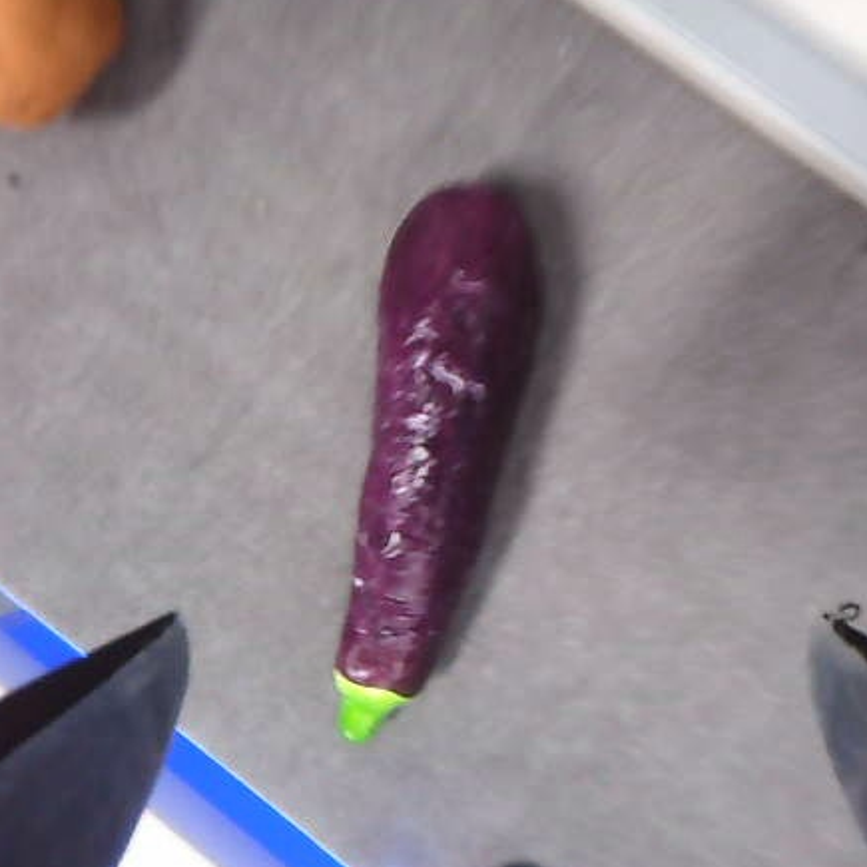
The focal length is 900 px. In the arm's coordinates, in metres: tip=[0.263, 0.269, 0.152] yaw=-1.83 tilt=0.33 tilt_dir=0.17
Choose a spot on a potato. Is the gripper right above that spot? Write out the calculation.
Potato: at (10, 52)
Spot straight below the gripper: (569, 514)
Error right in the image ≈ -0.142 m
Error up in the image ≈ 0.123 m
Image right, in the arm's axes = (cos(yaw), sin(yaw)) = (cos(-1.83), sin(-1.83)) = (-0.256, -0.967)
Image up, in the arm's axes = (-sin(yaw), cos(yaw)) = (0.967, -0.256)
Move = error right × image right + error up × image up = -0.142 × (-0.256, -0.967) + 0.123 × (0.967, -0.256) = (0.155, 0.106) m
Target = tip + move = (0.263, 0.269) + (0.155, 0.106) = (0.418, 0.375) m
Distance to move = √(0.155² + 0.106²) = 0.188 m
Lined up (within 0.02 m)? 0.188 ≥ 0.02, so no
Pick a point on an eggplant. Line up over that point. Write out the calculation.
Eggplant: at (459, 301)
Spot straight below the gripper: (569, 514)
Error right in the image ≈ -0.029 m
Error up in the image ≈ 0.061 m
Image right, in the arm's axes = (cos(yaw), sin(yaw)) = (cos(-1.83), sin(-1.83)) = (-0.256, -0.967)
Image up, in the arm's axes = (-sin(yaw), cos(yaw)) = (0.967, -0.256)
Move = error right × image right + error up × image up = -0.029 × (-0.256, -0.967) + 0.061 × (0.967, -0.256) = (0.066, 0.012) m
Target = tip + move = (0.263, 0.269) + (0.066, 0.012) = (0.329, 0.281) m
Distance to move = √(0.066² + 0.012²) = 0.067 m
Lined up before moving (within 0.02 m)? 0.067 ≥ 0.02, so no
